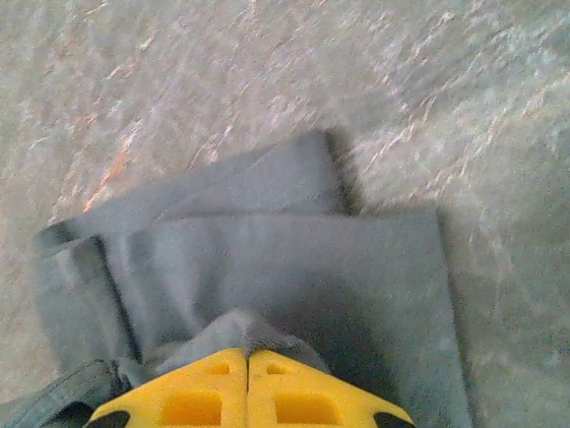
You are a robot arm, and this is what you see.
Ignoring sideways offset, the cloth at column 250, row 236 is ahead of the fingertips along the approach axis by 6.8 centimetres.
